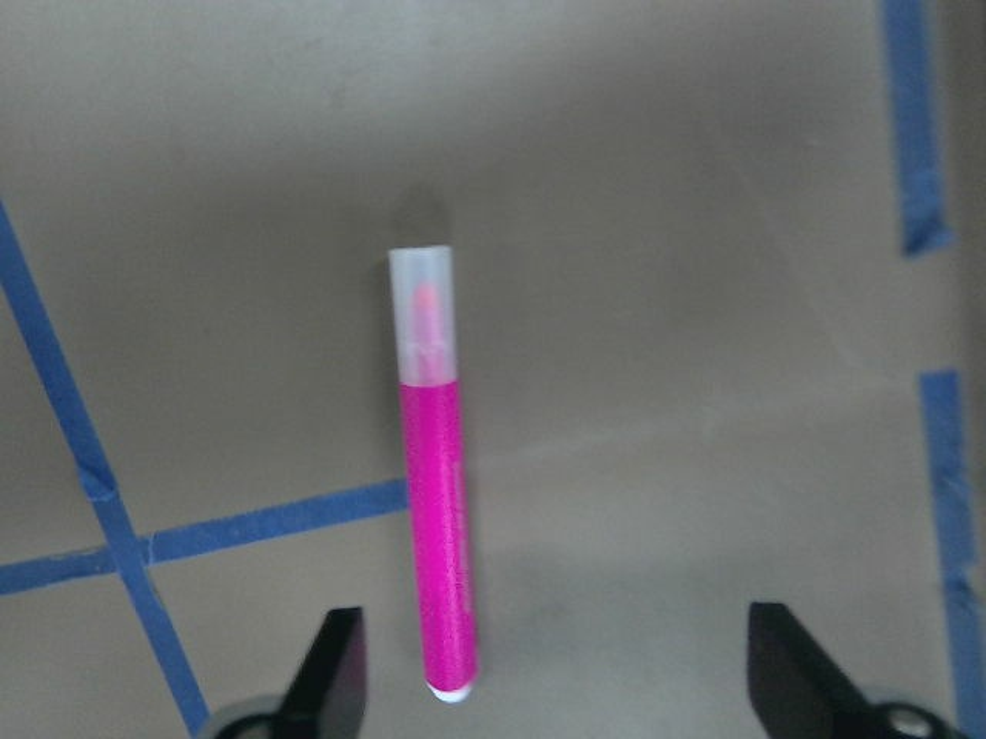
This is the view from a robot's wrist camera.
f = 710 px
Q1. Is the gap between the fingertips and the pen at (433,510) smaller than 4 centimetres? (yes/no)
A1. no

